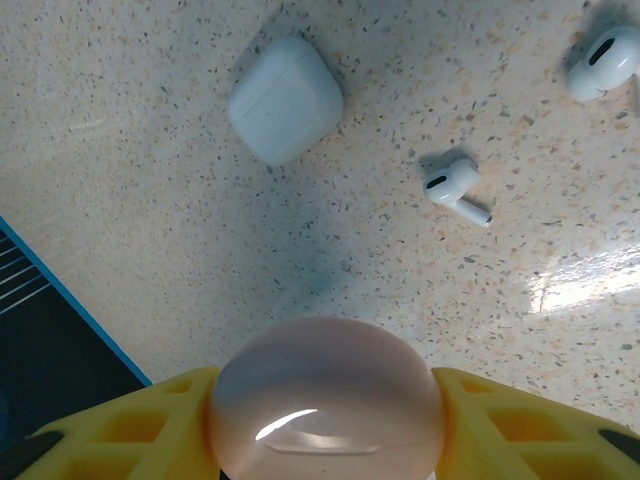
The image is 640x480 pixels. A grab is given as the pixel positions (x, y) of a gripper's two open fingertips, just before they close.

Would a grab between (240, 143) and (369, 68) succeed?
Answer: Yes

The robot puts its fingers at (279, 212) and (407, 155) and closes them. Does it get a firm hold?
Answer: No

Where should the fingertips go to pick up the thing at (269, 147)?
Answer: [[249, 43], [330, 161]]

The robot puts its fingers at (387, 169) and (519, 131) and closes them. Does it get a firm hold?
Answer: No

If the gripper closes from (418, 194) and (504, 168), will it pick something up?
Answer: Yes

